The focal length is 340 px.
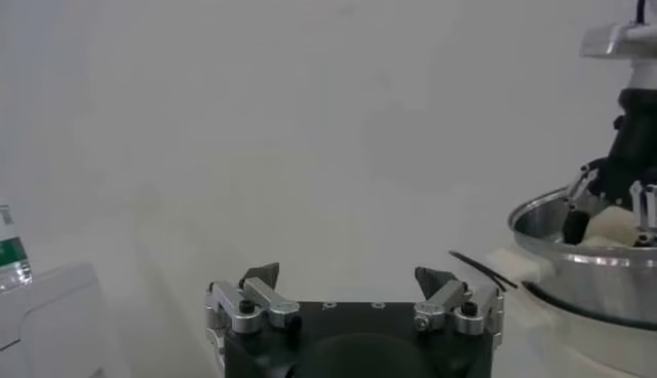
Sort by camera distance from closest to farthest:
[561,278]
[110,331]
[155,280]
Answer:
[561,278] → [110,331] → [155,280]

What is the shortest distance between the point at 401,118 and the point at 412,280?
333mm

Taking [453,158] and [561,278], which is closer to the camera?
[561,278]

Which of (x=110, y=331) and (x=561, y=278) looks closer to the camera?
(x=561, y=278)

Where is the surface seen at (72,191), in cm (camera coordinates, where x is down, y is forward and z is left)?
(-0.7, 75.0, 57.3)

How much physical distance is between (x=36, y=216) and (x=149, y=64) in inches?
17.14

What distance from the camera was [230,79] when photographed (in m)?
0.700

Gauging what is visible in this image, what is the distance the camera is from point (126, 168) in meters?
0.734

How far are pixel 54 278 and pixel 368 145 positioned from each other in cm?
60.7

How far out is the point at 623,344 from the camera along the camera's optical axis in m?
0.300

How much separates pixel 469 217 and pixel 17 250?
0.803 metres

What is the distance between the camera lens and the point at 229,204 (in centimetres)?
72.2

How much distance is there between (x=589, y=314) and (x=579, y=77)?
51.3 centimetres

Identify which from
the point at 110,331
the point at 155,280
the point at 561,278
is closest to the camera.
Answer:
the point at 561,278

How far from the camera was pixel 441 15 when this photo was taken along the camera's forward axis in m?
0.649

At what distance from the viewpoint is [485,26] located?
2.107 ft

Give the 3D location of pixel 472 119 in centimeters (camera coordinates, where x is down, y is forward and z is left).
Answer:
(-14.6, 66.0, -28.2)

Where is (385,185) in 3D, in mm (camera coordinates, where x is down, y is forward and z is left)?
(-19, 690, -115)

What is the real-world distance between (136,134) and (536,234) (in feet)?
2.541

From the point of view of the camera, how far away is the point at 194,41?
701 mm

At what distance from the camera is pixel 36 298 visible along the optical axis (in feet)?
1.744

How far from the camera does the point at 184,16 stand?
27.49 inches
